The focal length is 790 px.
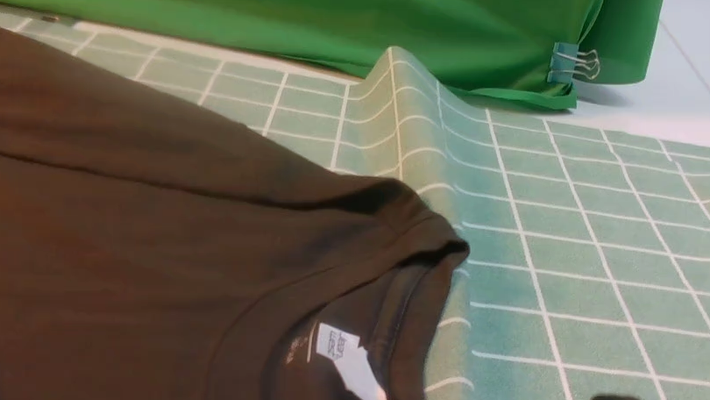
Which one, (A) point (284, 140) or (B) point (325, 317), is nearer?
(B) point (325, 317)

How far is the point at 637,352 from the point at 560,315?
4.4 cm

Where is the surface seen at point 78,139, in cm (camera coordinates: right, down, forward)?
(-15.3, -3.3, 46.3)

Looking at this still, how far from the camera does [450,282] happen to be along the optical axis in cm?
41.0

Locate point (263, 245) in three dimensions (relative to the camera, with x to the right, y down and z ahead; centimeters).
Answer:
(-4.9, 2.4, 43.1)

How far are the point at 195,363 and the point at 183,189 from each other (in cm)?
14.3

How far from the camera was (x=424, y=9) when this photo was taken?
64.0cm

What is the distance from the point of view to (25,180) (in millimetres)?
444

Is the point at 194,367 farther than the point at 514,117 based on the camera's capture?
No

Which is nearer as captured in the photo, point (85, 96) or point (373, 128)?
point (85, 96)

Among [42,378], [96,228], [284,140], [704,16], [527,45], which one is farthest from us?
[704,16]

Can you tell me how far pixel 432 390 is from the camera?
1.132ft

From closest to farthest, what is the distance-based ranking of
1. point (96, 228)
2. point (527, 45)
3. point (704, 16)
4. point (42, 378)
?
point (42, 378), point (96, 228), point (527, 45), point (704, 16)

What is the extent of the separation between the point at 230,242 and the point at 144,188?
0.067m

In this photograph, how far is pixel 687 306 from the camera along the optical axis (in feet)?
1.437

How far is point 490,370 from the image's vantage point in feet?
1.219

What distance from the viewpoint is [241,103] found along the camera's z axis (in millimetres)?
593

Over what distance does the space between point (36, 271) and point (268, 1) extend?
0.338 m

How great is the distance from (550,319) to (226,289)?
0.168m

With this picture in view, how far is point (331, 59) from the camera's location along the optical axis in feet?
2.174

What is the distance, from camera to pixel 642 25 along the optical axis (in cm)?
67.2

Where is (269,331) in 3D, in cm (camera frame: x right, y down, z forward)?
(-3.9, 6.1, 37.1)

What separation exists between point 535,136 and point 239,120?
22.9 centimetres
